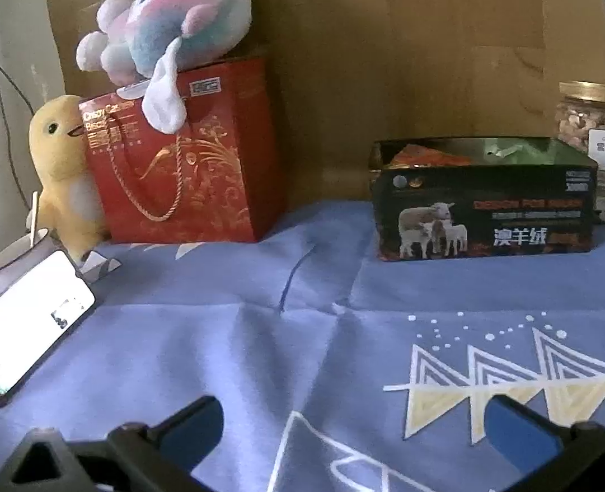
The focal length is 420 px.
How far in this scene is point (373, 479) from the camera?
0.17 meters

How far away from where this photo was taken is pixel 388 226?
1.110 feet

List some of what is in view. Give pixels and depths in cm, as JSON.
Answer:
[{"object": "blue cloth", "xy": [293, 310], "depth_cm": 30.7}]

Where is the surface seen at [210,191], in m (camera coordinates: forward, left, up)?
(0.427, 0.097, 0.058)

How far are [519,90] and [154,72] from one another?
38.7cm

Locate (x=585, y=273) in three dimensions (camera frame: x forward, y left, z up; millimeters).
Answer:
(278, -224, -16)

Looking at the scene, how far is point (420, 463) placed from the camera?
0.18 m

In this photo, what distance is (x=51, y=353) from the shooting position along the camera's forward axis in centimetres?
32.7

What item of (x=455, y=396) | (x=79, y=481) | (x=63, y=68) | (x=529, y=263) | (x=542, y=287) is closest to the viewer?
(x=79, y=481)

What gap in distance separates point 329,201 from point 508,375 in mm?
320

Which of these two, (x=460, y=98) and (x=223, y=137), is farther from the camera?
(x=460, y=98)

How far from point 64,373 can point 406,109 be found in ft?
1.45

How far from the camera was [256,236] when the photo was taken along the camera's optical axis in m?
0.44

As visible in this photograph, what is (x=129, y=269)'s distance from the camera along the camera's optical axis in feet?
1.40

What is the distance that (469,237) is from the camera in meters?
0.33

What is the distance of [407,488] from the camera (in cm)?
16.5

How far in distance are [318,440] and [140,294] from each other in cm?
24.7

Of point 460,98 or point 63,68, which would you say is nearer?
point 460,98
